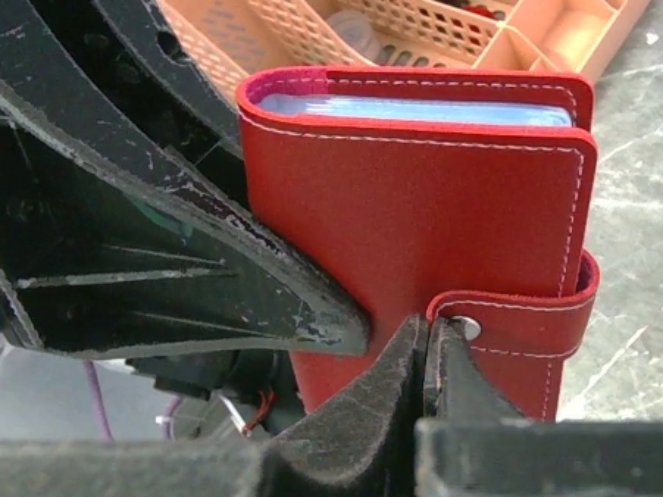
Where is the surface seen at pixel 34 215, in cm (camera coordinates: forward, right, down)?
(15.5, -6.4, -0.7)

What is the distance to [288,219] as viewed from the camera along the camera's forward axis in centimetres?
14.5

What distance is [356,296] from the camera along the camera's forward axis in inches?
6.05

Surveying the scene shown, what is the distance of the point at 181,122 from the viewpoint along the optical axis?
157 mm

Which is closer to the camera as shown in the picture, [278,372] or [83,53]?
[83,53]

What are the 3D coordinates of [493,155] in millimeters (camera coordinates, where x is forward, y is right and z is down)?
(121, 31, -18)

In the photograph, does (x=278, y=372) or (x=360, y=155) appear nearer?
(x=360, y=155)

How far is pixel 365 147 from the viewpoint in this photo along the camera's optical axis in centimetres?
12.7

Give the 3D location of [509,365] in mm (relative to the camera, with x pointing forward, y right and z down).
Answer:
(151, 43, 29)

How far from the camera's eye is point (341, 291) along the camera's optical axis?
15.3 cm

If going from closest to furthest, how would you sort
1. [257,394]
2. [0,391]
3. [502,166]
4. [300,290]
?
[502,166] < [300,290] < [257,394] < [0,391]

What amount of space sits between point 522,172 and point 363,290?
4.9 cm

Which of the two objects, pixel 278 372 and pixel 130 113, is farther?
pixel 278 372

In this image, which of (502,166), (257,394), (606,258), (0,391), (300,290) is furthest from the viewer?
(0,391)

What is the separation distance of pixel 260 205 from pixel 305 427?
6.8 centimetres

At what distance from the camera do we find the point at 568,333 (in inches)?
5.55

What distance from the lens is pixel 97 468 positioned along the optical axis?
1.41 inches

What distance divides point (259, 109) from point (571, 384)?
0.42 meters

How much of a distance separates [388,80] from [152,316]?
8.5cm

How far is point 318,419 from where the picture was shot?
0.09 m

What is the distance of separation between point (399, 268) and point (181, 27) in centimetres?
45.8

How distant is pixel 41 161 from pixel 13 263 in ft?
0.08

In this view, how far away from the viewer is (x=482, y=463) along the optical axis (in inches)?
1.25
